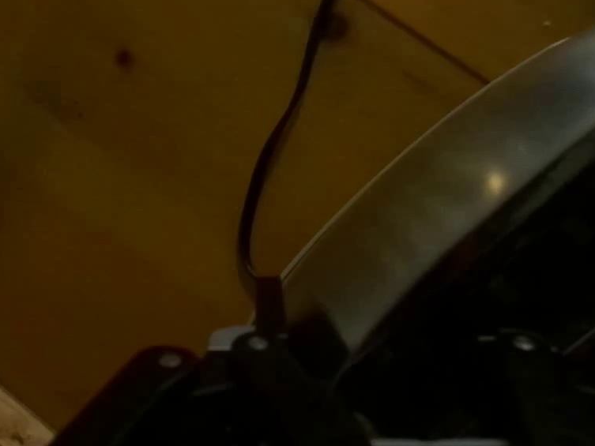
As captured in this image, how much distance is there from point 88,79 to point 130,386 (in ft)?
0.909

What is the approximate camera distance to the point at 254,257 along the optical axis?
1.083ft

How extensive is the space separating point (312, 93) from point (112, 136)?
0.394 ft

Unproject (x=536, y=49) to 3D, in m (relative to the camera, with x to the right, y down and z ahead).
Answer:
(0.125, -0.091, 0.320)

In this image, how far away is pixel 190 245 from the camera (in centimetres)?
33.3

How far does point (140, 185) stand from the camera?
1.105ft

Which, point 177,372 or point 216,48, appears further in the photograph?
point 216,48

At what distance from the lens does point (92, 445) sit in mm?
91

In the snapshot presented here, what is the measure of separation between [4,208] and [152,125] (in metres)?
0.107

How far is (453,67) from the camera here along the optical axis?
323 millimetres

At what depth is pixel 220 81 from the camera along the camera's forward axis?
33.4 centimetres

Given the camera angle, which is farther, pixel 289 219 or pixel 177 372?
pixel 289 219

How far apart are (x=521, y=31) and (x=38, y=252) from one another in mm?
301

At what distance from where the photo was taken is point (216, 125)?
33.3cm

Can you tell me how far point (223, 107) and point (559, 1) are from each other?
187 millimetres

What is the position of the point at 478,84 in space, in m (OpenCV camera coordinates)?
(0.096, -0.075, 0.323)

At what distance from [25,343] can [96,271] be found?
0.064 metres

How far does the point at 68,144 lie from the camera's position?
34.1 centimetres

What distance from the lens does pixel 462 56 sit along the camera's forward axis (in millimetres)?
323

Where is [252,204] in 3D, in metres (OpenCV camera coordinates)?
(-0.026, -0.010, 0.331)
